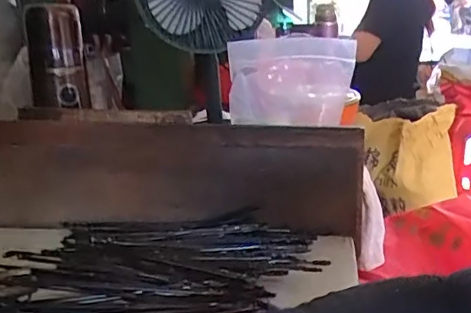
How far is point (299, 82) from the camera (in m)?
0.599
